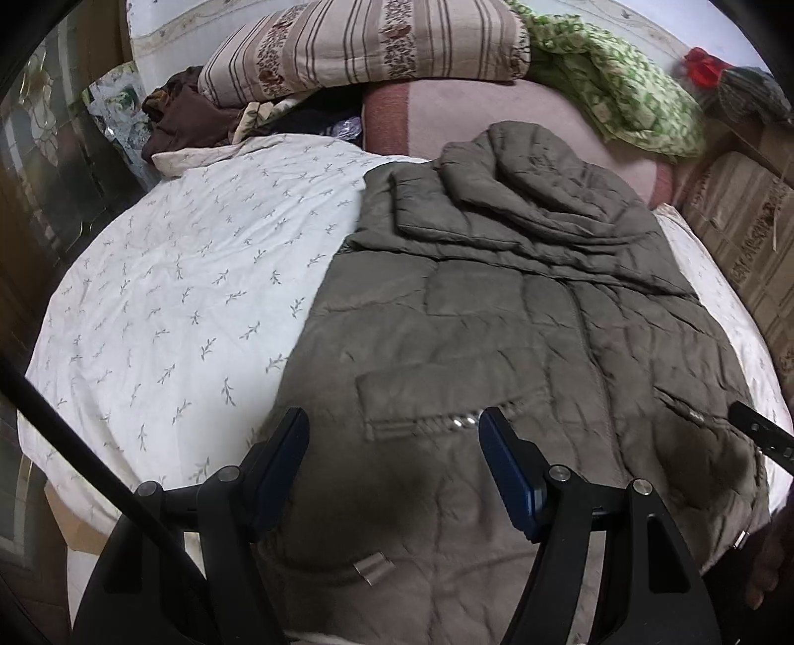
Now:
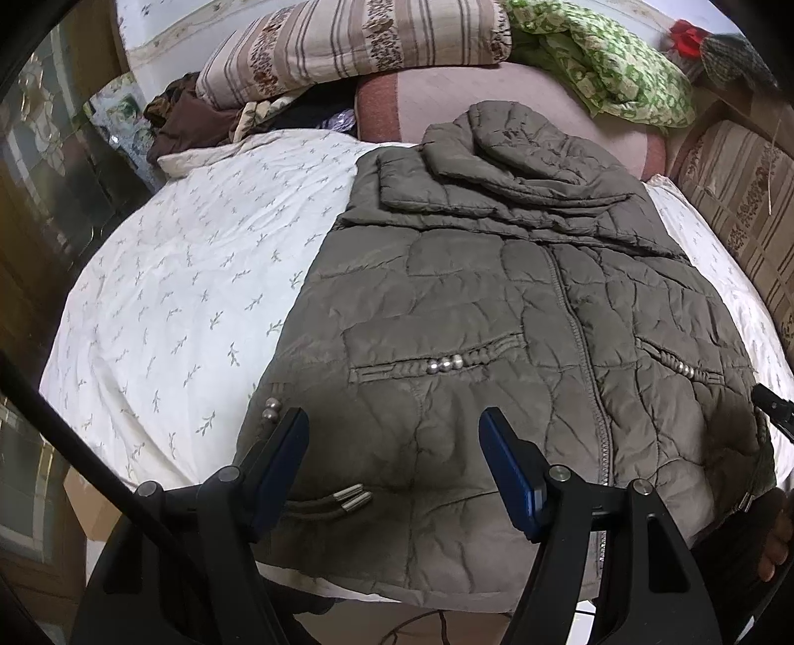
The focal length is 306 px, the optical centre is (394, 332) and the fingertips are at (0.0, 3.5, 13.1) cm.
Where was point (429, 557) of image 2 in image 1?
[453, 620]
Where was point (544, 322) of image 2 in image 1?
[569, 374]
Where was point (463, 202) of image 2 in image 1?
[485, 233]
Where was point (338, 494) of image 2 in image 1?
[357, 564]
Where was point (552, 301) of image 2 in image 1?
[575, 349]
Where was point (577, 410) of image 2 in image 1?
[600, 467]
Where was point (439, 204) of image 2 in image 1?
[460, 233]
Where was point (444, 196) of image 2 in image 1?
[465, 225]
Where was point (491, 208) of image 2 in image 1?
[514, 241]
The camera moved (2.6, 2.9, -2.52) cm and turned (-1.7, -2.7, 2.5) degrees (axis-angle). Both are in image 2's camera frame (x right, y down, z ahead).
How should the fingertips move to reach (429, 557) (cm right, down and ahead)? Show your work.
In image 1: (453, 620)
Lens distortion: too large to triangulate
Estimated depth ≈ 13.8 cm
Right of the camera ≈ 2.0 cm
Down from the camera ≈ 12.7 cm
Offset = (right, down, depth) - fingertips = (2.0, 12.7, 13.8) - (0.0, 3.5, 13.1) = (2.0, 9.2, 0.7) cm
Is that point where the fingertips would close? no
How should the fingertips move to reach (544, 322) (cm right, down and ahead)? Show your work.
In image 1: (569, 374)
Lens distortion: too large to triangulate
Estimated depth ≈ 23.5 cm
Right of the camera ≈ 12.6 cm
Down from the camera ≈ -0.8 cm
Offset = (right, down, depth) - fingertips = (12.6, -0.8, 23.5) - (0.0, 3.5, 13.1) = (12.6, -4.3, 10.4) cm
Is that point where the fingertips would close? no
